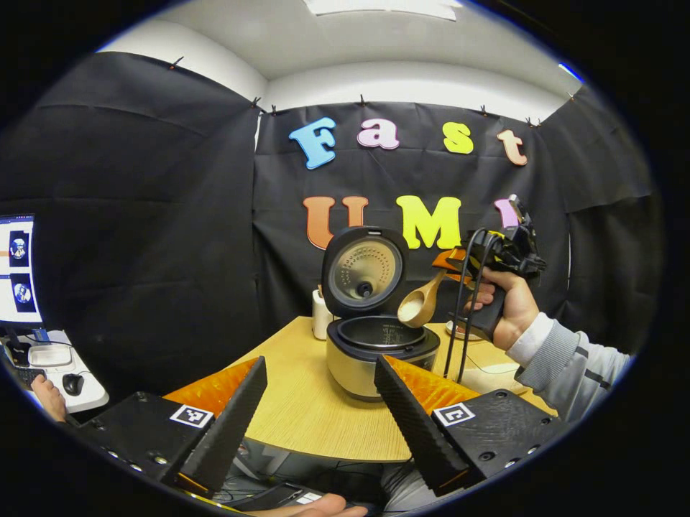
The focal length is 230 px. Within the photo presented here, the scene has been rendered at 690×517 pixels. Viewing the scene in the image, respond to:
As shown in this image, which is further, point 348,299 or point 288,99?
point 288,99

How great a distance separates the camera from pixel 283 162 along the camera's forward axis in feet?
3.53

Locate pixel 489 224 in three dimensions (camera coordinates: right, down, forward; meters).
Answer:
(0.731, -0.193, 0.976)

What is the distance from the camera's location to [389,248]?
54.0 centimetres

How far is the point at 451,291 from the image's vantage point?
100.9cm

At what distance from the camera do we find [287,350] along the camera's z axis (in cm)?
61.0

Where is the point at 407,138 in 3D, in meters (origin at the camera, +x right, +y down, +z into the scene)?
(0.341, -0.712, 1.027)

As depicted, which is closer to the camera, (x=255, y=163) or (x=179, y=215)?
(x=179, y=215)

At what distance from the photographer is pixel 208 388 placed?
0.09 meters

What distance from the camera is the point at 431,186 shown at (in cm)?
102.8

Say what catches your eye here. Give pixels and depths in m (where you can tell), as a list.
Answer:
- pale wooden spoon (421, 302)
- round rice cooker (381, 352)
- light wood-grain table (306, 410): 0.336 m

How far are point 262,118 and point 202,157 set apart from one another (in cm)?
57.5

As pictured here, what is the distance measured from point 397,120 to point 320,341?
127.1 centimetres

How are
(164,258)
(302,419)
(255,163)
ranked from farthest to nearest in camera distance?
(255,163)
(164,258)
(302,419)

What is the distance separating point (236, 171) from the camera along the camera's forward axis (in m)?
0.95

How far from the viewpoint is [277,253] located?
1.06 m

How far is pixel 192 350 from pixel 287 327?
444mm

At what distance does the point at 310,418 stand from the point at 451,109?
164.5 centimetres
